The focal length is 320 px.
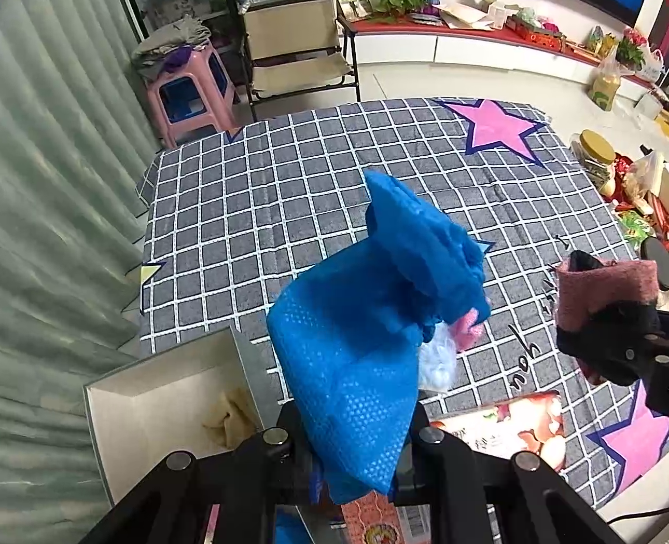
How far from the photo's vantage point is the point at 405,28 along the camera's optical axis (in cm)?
128.5

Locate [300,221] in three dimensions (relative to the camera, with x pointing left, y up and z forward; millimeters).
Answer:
(48, 70, 438)

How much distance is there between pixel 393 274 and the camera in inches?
3.23

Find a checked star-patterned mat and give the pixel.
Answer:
(338, 211)

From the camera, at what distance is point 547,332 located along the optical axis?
0.35 meters

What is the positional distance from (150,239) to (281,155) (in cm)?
25.3

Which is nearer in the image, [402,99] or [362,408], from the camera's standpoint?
[362,408]

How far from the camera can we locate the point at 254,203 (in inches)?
18.07

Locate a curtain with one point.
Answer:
(22, 200)

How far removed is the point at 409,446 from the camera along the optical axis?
2.88 inches

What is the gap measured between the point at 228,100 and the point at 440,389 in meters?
1.52

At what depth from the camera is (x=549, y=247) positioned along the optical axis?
1.317ft

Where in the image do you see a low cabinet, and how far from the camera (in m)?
(489,44), 1.349 m

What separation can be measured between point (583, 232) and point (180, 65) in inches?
56.13

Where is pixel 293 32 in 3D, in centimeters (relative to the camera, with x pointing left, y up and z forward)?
(19.9, 109.2, 114.3)

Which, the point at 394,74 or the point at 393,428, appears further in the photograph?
the point at 394,74

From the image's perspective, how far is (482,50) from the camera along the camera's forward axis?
4.565 feet

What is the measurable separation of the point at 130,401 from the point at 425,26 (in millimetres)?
1925

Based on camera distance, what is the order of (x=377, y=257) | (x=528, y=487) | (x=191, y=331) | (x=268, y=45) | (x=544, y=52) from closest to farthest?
(x=528, y=487), (x=377, y=257), (x=191, y=331), (x=268, y=45), (x=544, y=52)

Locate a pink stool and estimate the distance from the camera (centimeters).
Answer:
(188,96), 121.1 centimeters

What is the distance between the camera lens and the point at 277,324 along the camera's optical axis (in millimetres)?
78
